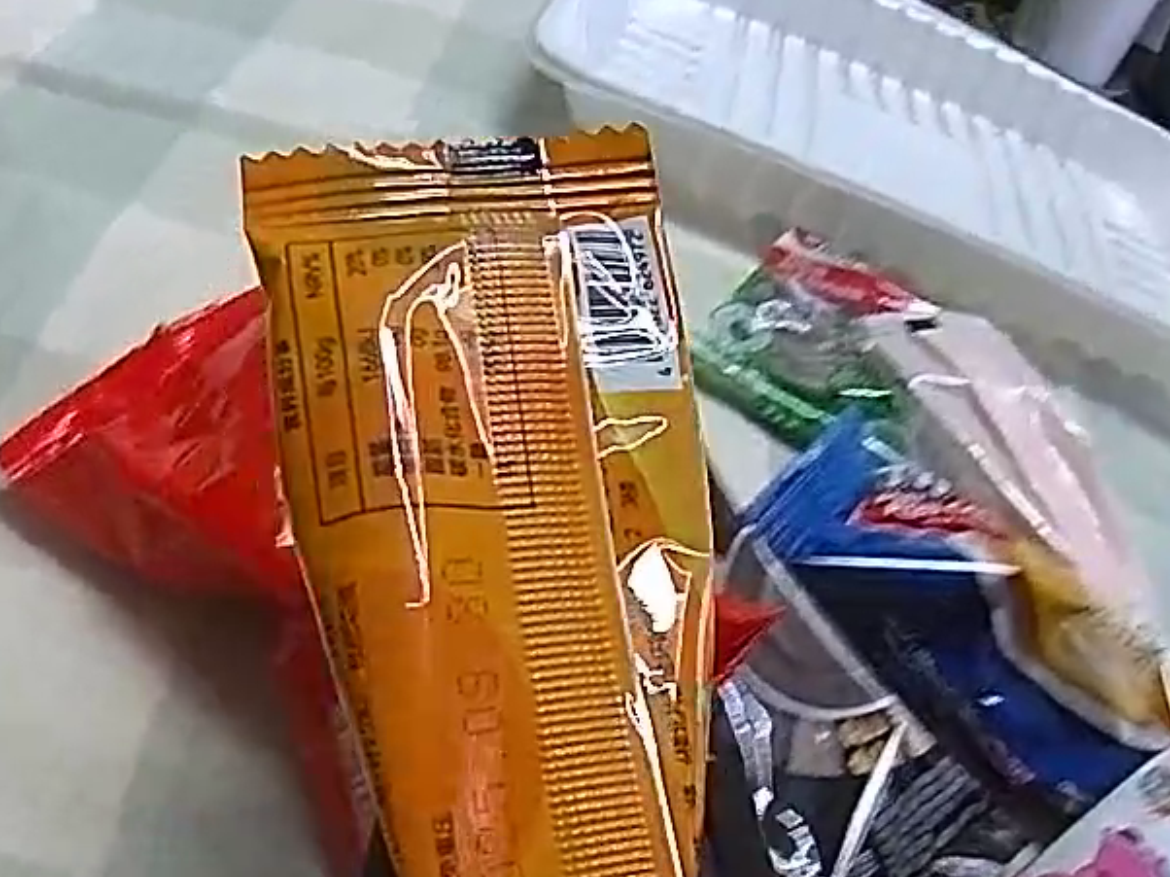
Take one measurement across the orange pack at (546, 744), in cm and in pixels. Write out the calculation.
Actual size ≈ 3.1 cm
Endpoints: (360, 768), (709, 724)
Size in pixels = sqrt((709 - 360)^2 + (768 - 724)^2) = 352 px
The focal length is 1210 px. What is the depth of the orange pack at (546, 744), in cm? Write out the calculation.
Depth = focal length * actual size / size in pixels = 1210 * 3.1 / 352 = 10.7 cm
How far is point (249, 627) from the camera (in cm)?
19.7
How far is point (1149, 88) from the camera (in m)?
2.182
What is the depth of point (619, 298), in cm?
11.9
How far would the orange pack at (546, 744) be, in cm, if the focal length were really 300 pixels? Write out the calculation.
Depth = focal length * actual size / size in pixels = 300 * 3.1 / 352 = 2.6 cm
